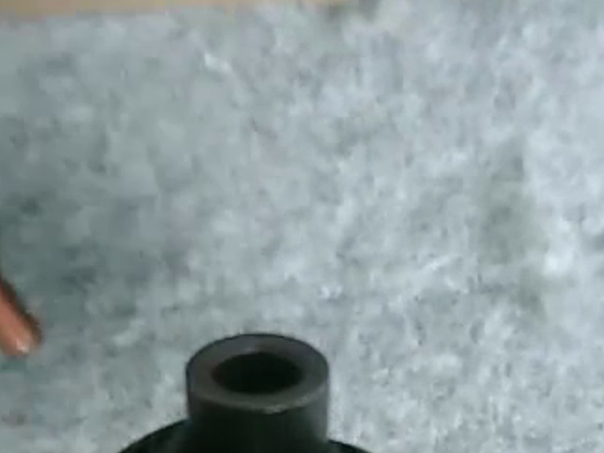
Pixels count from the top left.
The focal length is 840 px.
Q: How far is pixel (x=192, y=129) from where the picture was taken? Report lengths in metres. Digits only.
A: 0.191
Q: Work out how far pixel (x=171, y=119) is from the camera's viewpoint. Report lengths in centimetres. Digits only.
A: 19.1
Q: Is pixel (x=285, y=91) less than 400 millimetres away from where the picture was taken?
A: Yes.
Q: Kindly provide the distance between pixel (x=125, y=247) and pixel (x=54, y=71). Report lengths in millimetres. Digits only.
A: 43
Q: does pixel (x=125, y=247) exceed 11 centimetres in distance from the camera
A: Yes.
